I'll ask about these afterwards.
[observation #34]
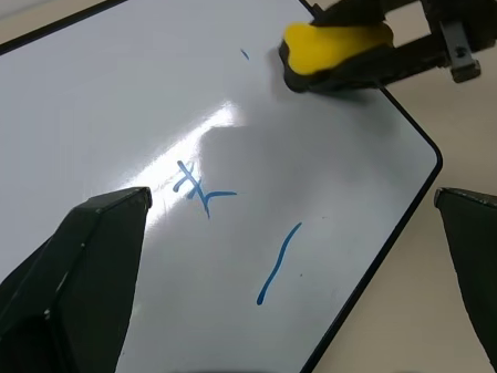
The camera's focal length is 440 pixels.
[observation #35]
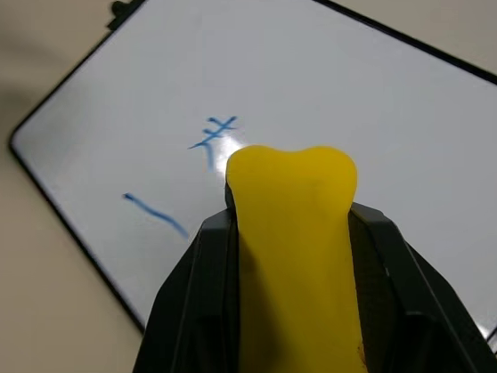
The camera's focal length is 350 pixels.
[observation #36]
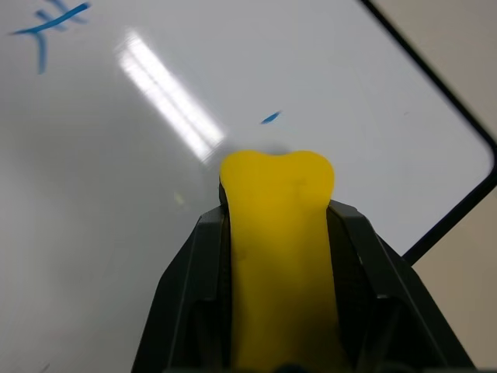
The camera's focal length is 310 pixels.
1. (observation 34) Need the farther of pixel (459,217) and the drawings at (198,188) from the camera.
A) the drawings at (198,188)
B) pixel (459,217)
A) the drawings at (198,188)
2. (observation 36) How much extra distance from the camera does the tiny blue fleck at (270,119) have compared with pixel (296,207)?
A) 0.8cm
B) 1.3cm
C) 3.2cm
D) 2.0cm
C) 3.2cm
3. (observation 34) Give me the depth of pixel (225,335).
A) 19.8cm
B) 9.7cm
A) 19.8cm
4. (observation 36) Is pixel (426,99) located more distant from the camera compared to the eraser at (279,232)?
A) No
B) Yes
B) Yes
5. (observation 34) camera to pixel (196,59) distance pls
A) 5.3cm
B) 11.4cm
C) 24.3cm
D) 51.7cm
C) 24.3cm
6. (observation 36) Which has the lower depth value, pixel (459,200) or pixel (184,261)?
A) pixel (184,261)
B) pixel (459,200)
A) pixel (184,261)
